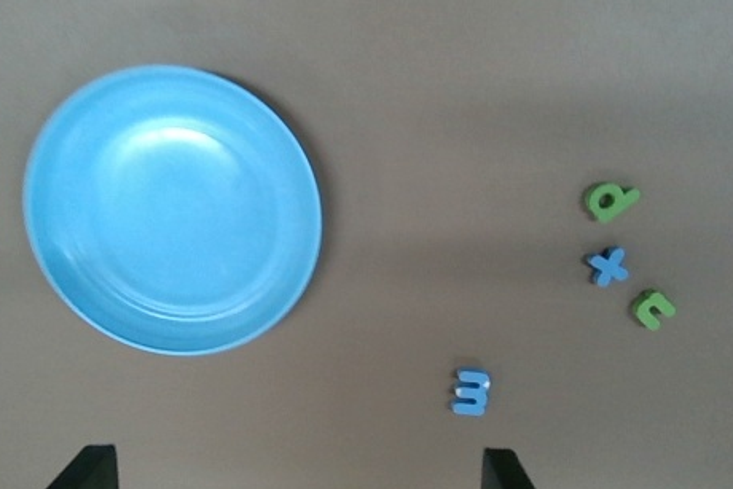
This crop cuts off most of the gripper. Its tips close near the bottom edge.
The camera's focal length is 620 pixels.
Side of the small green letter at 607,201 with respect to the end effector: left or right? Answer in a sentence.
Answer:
For alignment with the small green letter at 607,201, the direction of travel is right.
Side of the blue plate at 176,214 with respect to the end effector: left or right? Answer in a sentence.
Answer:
For alignment with the blue plate at 176,214, the direction of travel is left.
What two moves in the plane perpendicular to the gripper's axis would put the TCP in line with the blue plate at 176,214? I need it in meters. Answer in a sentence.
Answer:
The in-plane displacement from the gripper axis to the blue plate at 176,214 amounts to 0.104 m left and 0.063 m up.
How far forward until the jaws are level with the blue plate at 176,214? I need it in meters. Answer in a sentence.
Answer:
Counting only the direction the gripper points, the blue plate at 176,214 is ahead of the jaw tips by 0.277 m.
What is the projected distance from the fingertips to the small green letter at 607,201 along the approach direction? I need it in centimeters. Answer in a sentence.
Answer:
The gripper's remaining advance to be level with the small green letter at 607,201 is 27.4 cm.
